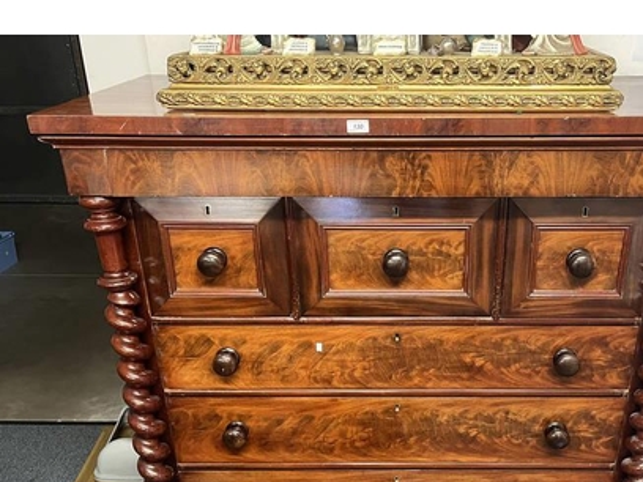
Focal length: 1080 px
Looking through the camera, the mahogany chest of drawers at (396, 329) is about 2.08 metres away.
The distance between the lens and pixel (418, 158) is 1.92 metres.
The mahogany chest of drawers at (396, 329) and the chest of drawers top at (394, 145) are 0.37 metres apart.
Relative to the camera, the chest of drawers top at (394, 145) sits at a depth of 1.90 metres.
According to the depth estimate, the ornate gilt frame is 1.94 metres from the camera.
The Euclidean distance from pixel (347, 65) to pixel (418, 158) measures 0.21 metres.
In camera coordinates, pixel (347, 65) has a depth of 1.93 metres.
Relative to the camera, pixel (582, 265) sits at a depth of 1.99 metres.
